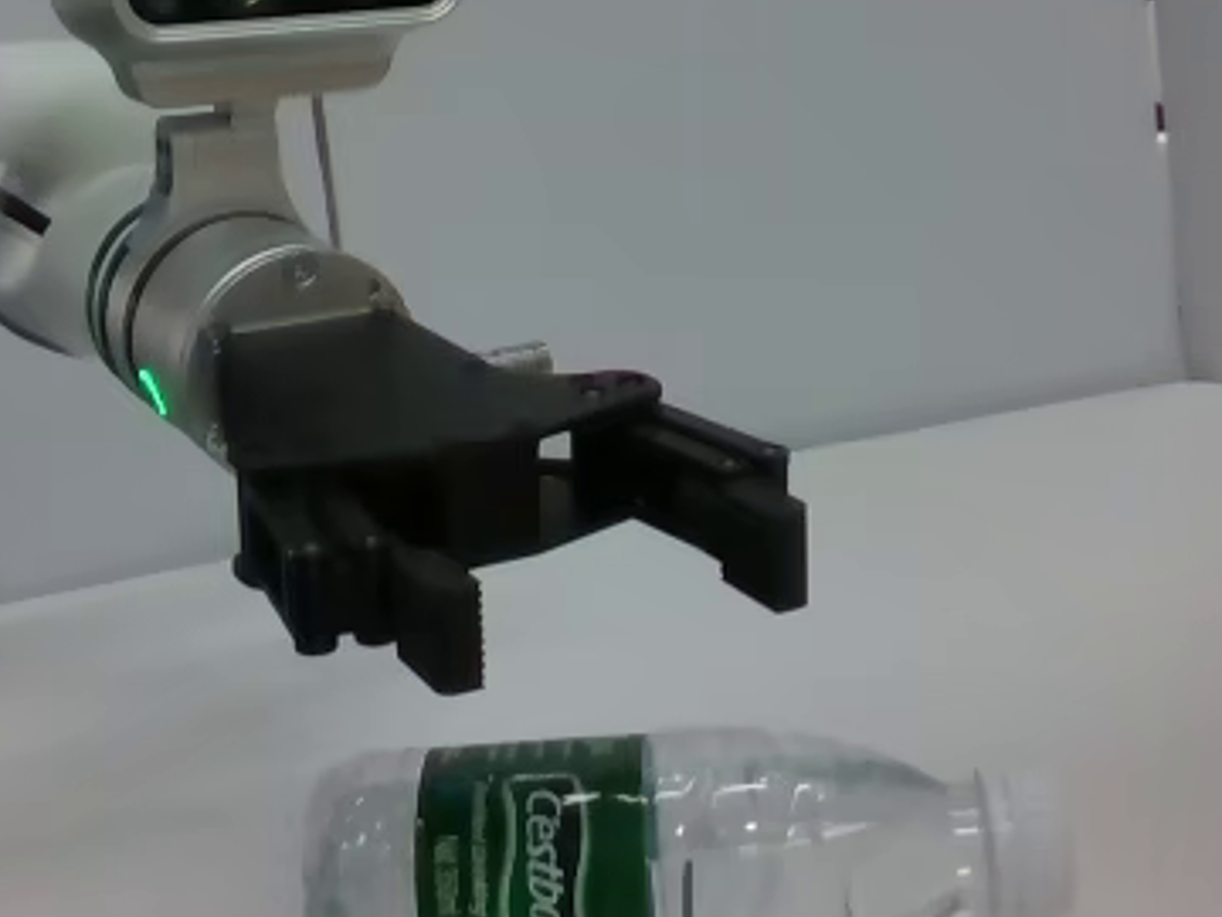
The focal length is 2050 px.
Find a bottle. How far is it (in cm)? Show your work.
Position in the image: (677, 857)
Edges: (307, 857), (1067, 857)
Apparent size = 1067 - 307 = 760 px
Real size ~ 18.7 cm
Distance = focal length * real size / apparent size = 2050 * 18.7 / 760 = 50.4 cm
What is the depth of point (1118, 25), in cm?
98.9
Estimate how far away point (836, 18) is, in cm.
95.6
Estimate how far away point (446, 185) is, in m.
0.924
